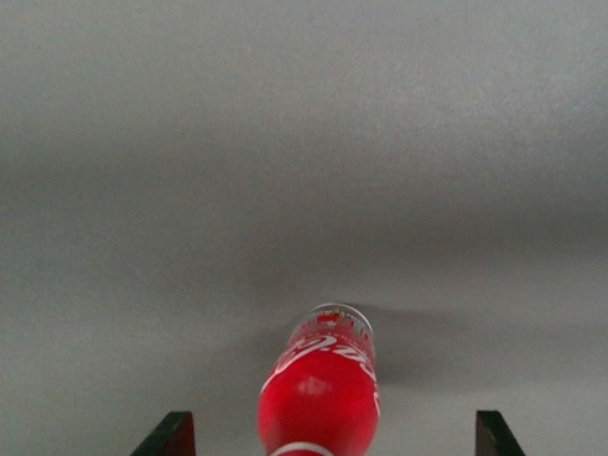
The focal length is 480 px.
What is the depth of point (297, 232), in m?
0.30
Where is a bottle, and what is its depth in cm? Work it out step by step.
Location: (320, 397)
Edges: (258, 423), (373, 436)
Apparent span = √((373 − 258)² + (436 − 423)²) = 116 px
Real span ≈ 4.3 cm
Distance = focal length × real span / apparent span = 480 × 4.3 / 116 = 17.8 cm
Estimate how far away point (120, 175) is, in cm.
29.3
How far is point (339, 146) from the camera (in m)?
0.29
